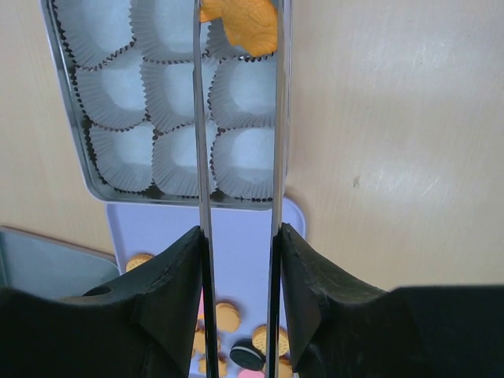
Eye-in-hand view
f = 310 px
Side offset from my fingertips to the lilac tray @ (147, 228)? 12 centimeters to the left
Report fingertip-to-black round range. 31 centimeters
